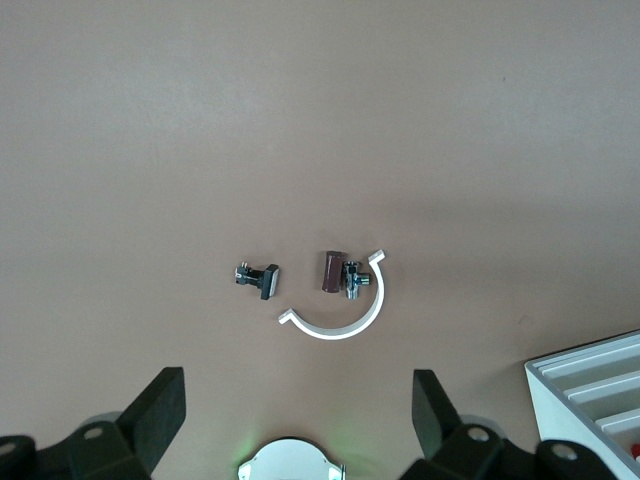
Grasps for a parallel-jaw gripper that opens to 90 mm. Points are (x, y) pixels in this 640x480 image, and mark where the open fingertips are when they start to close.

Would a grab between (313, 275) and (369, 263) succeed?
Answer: No

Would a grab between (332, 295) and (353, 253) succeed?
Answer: Yes

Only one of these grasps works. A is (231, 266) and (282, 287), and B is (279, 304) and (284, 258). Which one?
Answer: A

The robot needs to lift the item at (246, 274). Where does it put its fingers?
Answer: [[261, 302], [264, 256]]

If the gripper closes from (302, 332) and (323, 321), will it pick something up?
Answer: Yes

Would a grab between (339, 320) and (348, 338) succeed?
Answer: Yes

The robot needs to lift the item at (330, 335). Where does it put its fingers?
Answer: [[352, 308], [368, 334]]

